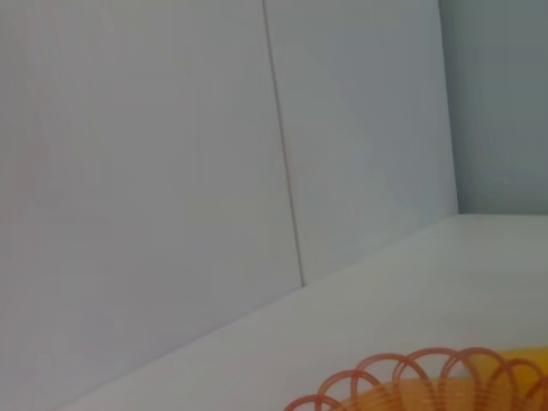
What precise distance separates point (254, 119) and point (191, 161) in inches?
3.78

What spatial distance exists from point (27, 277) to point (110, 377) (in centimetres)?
12.1

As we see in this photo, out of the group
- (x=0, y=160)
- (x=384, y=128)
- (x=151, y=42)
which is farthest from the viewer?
(x=384, y=128)

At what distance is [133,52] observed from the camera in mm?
592

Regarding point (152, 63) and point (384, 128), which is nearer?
point (152, 63)

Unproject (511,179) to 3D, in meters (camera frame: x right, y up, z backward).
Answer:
(0.331, 0.037, -0.974)

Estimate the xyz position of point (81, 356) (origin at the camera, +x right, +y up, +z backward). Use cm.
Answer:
(-16.0, -12.6, -56.6)

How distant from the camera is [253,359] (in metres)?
0.591

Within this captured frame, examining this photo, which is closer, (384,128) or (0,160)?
(0,160)

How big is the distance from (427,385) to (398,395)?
0.072 ft

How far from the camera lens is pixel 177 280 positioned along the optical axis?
25.16 inches

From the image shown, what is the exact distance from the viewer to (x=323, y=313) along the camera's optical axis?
2.245 ft

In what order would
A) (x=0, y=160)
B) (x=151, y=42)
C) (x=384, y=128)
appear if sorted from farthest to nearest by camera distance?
(x=384, y=128) → (x=151, y=42) → (x=0, y=160)

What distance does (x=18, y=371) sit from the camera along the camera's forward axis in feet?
1.725

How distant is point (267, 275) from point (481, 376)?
30.8 cm

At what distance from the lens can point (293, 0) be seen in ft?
2.434

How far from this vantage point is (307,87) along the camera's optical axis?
0.765 metres

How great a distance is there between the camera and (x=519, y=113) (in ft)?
3.096

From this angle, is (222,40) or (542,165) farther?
(542,165)

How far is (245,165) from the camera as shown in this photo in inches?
27.49

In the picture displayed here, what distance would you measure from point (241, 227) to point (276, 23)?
0.219m

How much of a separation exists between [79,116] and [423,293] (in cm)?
38.2

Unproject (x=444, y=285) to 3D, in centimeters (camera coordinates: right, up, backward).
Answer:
(17.7, -8.4, -72.0)
